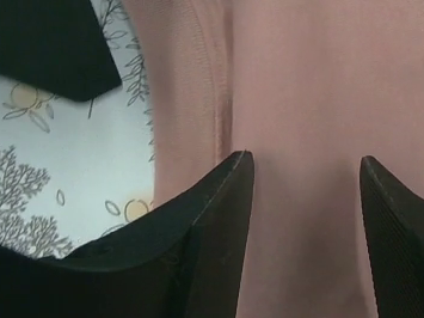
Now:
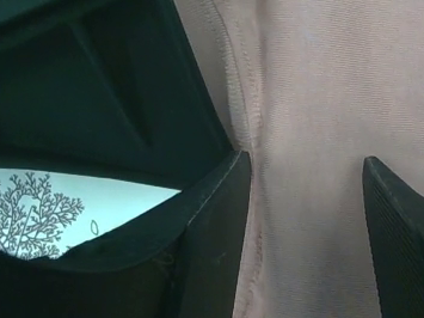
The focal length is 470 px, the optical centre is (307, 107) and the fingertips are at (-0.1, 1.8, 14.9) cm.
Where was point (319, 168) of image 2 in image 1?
[284, 136]
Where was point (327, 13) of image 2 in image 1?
out of view
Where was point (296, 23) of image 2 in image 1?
out of view
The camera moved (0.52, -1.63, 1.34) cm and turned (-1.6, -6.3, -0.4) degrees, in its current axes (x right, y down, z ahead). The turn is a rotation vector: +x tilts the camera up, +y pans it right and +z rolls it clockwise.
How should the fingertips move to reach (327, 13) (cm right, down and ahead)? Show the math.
Match in image 1: out of view, so can't triangulate
Estimated depth ≈ 15.6 cm
Right of the camera = (x − centre x) × depth ÷ focal length = (327 − 307) × 15.6 ÷ 470 = 0.7 cm
Down from the camera = (y − centre y) × depth ÷ focal length = (13 − 107) × 15.6 ÷ 470 = -3.1 cm
Offset = (right, down, depth) − fingertips = (0.7, -3.1, 15.6) − (-0.1, 1.8, 14.9) = (0.8, -4.9, 0.7) cm
Between the fingers? no
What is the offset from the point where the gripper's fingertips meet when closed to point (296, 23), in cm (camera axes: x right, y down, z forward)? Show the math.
Match in image 1: out of view, so can't triangulate
Estimated depth ≈ 15.9 cm
Right of the camera = (x − centre x) × depth ÷ focal length = (296 − 307) × 15.9 ÷ 470 = -0.4 cm
Down from the camera = (y − centre y) × depth ÷ focal length = (23 − 107) × 15.9 ÷ 470 = -2.8 cm
Offset = (right, down, depth) − fingertips = (-0.4, -2.8, 15.9) − (-0.1, 1.8, 14.9) = (-0.3, -4.6, 1.0) cm
Between the fingers? no
